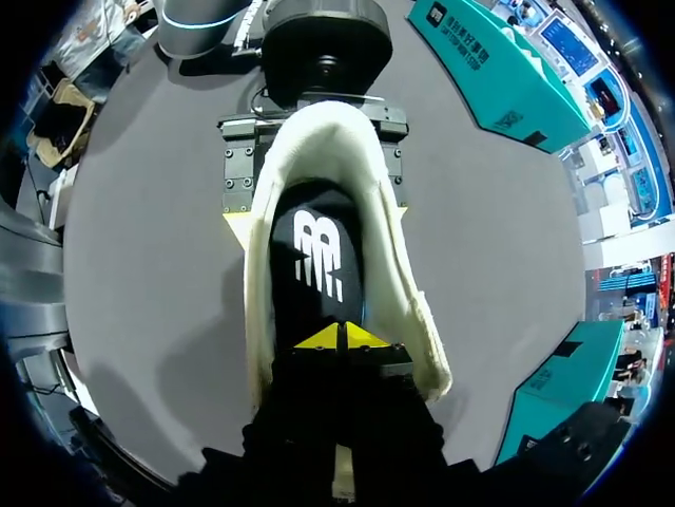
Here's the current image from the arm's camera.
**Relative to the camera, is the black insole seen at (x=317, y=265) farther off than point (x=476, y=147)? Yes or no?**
No

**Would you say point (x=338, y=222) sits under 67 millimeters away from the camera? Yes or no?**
No

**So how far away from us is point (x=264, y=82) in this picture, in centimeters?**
20.1

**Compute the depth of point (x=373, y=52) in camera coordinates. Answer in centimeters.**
8.0

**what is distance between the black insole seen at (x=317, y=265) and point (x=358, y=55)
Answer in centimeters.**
11.8

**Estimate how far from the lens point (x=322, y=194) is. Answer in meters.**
0.131

